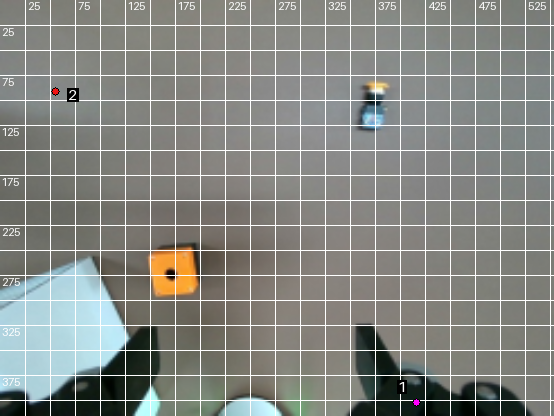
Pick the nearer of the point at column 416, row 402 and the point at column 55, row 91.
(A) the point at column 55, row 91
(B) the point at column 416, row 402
B

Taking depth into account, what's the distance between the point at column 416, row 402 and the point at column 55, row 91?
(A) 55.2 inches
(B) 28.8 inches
B

